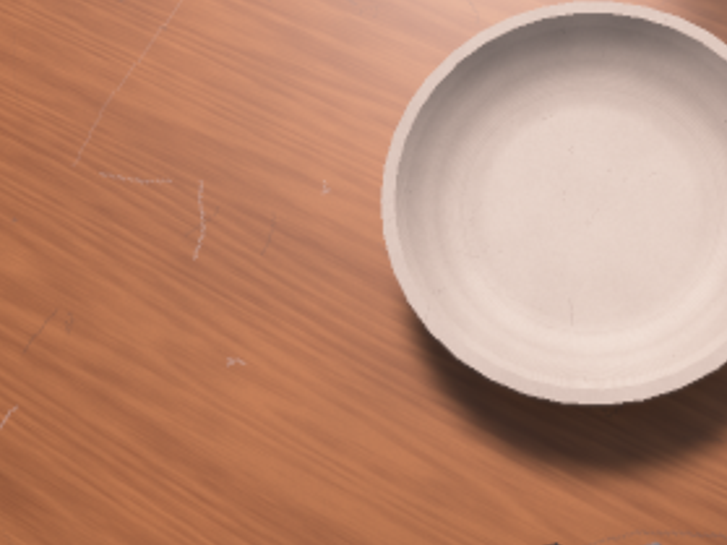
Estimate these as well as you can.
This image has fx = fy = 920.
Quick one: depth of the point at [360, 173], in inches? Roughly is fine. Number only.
9
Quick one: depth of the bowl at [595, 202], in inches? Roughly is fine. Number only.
8
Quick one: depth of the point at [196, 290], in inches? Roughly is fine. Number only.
9
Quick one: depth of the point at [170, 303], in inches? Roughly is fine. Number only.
9
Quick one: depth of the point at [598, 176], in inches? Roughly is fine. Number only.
8
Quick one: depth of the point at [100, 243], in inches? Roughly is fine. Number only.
9
